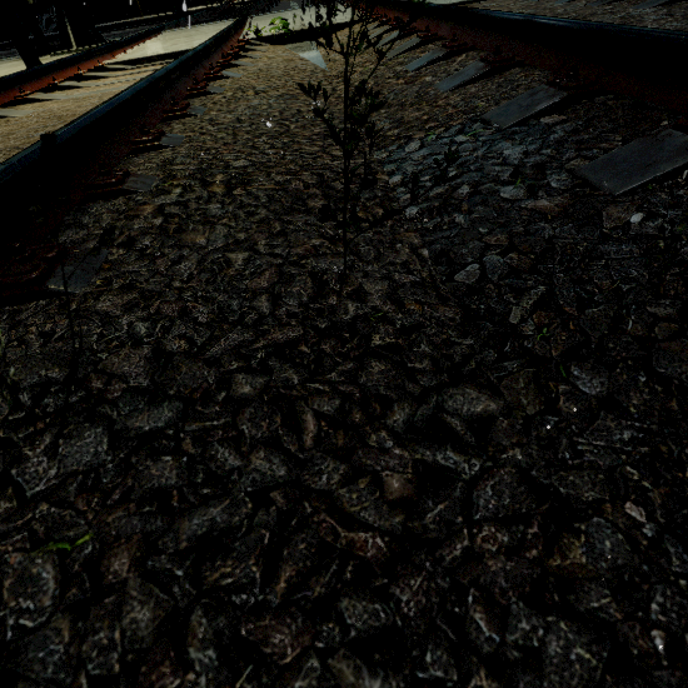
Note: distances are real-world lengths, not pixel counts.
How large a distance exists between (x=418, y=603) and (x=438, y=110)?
2206 mm

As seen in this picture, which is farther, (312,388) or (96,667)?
(312,388)

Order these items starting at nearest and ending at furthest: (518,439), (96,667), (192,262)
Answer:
(96,667), (518,439), (192,262)

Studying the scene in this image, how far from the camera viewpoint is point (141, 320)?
2.99 ft

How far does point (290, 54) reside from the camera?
16.3 ft

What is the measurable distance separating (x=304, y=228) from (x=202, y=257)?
0.34 meters

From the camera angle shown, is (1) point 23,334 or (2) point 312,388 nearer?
(2) point 312,388

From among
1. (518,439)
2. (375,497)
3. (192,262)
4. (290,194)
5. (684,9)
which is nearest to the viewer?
(375,497)

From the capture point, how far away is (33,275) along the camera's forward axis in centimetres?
98

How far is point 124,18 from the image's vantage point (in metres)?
28.0

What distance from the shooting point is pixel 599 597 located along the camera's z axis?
0.53 meters

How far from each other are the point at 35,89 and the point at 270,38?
10.5 feet

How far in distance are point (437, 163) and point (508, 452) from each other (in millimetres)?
610

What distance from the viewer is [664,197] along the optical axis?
1087mm

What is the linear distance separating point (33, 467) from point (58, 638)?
0.90ft

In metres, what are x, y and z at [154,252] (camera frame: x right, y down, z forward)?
(-0.55, -0.26, 1.14)

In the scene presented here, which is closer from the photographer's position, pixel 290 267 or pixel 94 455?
pixel 94 455

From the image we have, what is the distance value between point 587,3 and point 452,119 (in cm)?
369

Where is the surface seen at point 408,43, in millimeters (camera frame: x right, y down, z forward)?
(534, -2514, 3393)

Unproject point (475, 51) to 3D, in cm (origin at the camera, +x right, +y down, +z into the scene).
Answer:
(87, -194, 271)

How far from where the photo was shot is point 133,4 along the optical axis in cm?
2828

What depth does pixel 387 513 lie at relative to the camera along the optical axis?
601 mm

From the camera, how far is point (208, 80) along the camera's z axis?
3.40 meters
